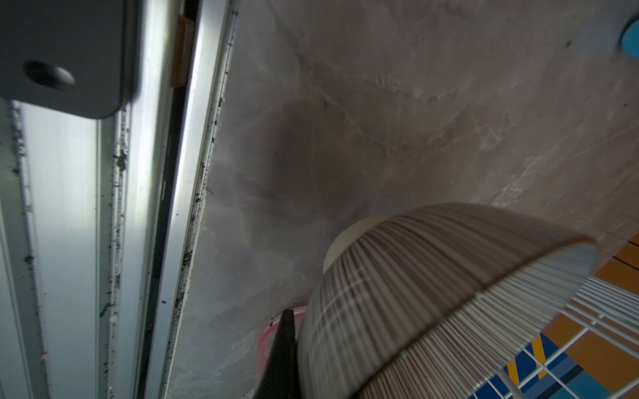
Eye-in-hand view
1. closer to camera: the spot at pixel column 114, row 334 or the spot at pixel column 126, row 252?
The spot at pixel column 126, row 252
2. closer to camera: the spot at pixel column 358, row 146 or the spot at pixel column 122, row 46?
The spot at pixel column 122, row 46
3. How much distance separates the camera from the spot at pixel column 170, row 51?
3.3 in
4. Could you estimate how far the spot at pixel column 282, row 15 is from the camera?
3.5 in
5. Not the pixel distance, the real one: how far is the spot at pixel column 122, row 46 from the spot at pixel column 170, row 51?
0.6 in
